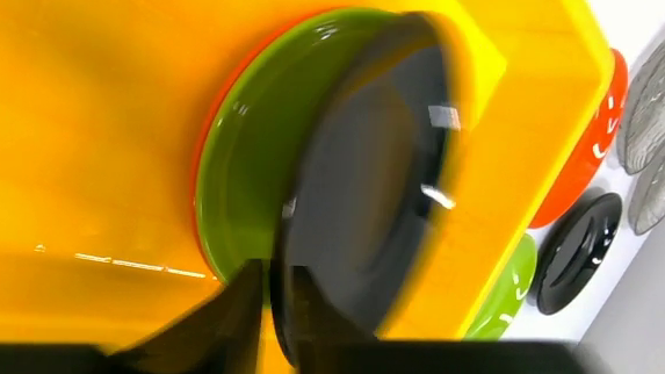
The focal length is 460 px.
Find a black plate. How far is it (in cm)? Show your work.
Location: (576, 247)
Edges: (538, 309), (608, 192)
Size in pixels = √((608 − 538)² + (309 − 192)²) = 136 px
Physical size ≈ 14.1 cm
Distance from the camera = focal length × physical size ÷ size in pixels = 460 × 14.1 ÷ 136 = 47.7 cm
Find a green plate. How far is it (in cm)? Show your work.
Location: (255, 141)
Edges: (205, 255), (336, 10)
Size in pixels = √((336 − 205)² + (255 − 10)²) = 278 px
Physical size ≈ 11.2 cm
Distance from the camera = focal length × physical size ÷ size in pixels = 460 × 11.2 ÷ 278 = 18.5 cm
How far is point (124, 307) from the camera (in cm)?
20.6
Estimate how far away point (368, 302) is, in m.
0.223
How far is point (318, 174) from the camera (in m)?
0.162
